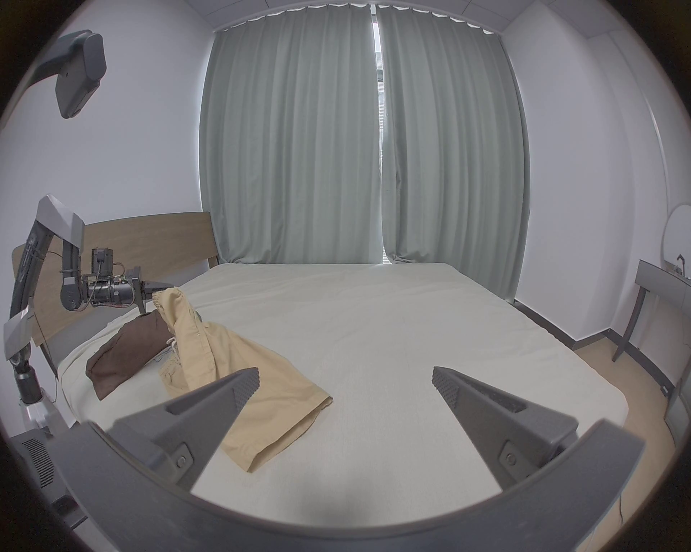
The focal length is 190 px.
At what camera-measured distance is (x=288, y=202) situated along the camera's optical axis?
135.9 centimetres

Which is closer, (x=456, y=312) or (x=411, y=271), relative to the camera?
(x=456, y=312)

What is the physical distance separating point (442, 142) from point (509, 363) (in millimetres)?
1478

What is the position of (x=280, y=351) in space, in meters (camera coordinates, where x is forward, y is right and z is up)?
(0.505, -0.189, -0.216)

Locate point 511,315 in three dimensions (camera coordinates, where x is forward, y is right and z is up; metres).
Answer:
(0.630, 0.717, -0.165)

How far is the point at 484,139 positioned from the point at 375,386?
182.5 centimetres

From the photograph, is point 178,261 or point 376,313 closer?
point 376,313

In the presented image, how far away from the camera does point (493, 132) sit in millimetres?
1013

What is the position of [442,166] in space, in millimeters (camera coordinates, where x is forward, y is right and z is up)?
(1193, 740, 837)

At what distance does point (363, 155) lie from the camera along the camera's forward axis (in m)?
1.207

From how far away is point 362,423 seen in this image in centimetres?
30.0

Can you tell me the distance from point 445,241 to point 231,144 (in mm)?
1913

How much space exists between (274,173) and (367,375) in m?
1.458

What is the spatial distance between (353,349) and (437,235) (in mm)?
1252

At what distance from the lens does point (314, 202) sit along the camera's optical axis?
1326mm

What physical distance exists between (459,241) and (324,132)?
1359 mm

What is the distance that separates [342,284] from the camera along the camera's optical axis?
1.023m

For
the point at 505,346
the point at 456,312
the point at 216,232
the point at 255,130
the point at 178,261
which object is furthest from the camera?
the point at 216,232

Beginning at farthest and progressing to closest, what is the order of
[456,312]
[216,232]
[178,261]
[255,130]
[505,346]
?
1. [216,232]
2. [255,130]
3. [178,261]
4. [456,312]
5. [505,346]

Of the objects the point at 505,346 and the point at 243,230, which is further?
the point at 243,230

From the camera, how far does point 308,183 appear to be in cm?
130.2

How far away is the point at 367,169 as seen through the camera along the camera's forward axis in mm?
1239

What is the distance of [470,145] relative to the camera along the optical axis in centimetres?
110.0
